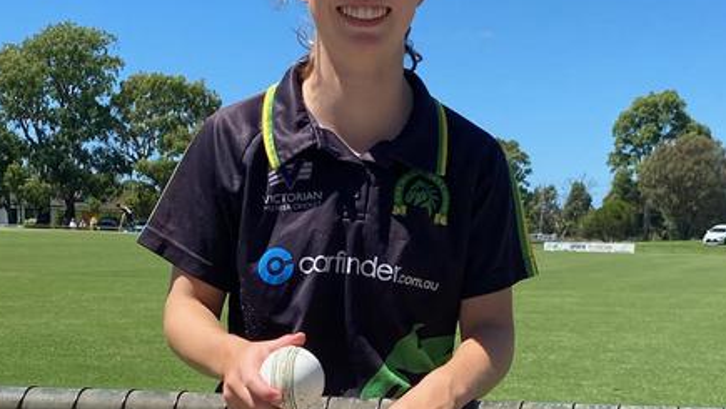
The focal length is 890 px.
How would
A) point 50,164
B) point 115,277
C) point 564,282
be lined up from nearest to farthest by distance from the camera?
point 115,277 → point 564,282 → point 50,164

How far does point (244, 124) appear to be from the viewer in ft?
5.85

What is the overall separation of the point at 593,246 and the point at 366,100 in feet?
158

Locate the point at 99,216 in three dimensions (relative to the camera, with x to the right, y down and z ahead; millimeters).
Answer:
(-21918, 950, 74373)

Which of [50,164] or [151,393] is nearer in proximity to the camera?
[151,393]

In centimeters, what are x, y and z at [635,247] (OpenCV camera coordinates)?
(1526, 243, 4953)

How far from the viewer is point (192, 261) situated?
1725 millimetres

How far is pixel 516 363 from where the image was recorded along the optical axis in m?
7.27

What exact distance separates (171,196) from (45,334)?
20.8ft

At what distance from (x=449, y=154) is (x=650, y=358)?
21.6 feet

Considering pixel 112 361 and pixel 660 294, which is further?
pixel 660 294

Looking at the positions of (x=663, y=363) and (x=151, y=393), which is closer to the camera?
(x=151, y=393)

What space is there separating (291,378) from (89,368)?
17.0 ft

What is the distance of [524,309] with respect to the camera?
11324 mm

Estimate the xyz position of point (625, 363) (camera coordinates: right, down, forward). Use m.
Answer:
(2.19, 1.33, 7.42)

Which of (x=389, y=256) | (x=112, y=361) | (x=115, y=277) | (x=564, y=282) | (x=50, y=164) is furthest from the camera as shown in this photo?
(x=50, y=164)

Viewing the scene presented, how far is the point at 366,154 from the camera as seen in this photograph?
5.65 ft

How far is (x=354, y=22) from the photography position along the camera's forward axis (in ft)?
5.52

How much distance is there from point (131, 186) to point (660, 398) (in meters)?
68.7

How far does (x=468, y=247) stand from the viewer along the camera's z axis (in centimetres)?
173

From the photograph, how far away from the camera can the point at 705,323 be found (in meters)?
10.5

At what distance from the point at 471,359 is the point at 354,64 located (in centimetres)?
60

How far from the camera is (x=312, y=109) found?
5.86 feet
